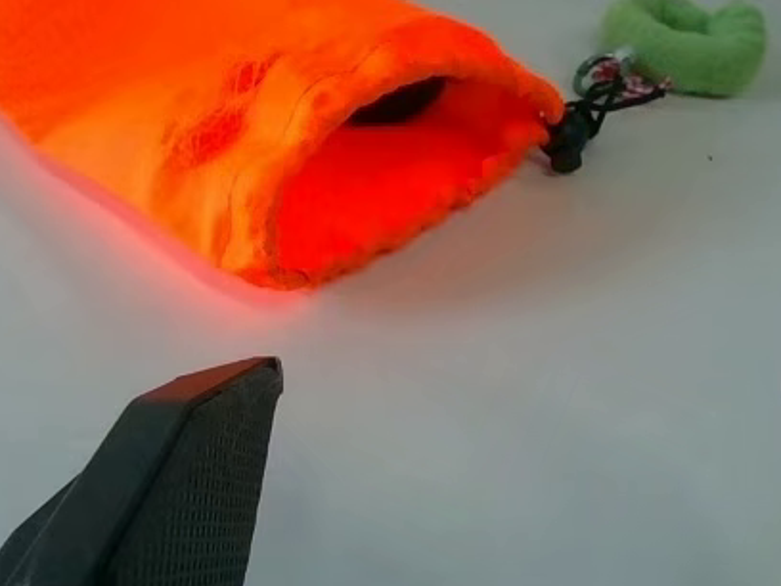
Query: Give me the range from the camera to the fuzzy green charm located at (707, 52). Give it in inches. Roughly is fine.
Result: About 11 inches from the camera.
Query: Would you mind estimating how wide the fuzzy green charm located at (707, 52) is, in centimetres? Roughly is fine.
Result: I'd put it at 6 centimetres.
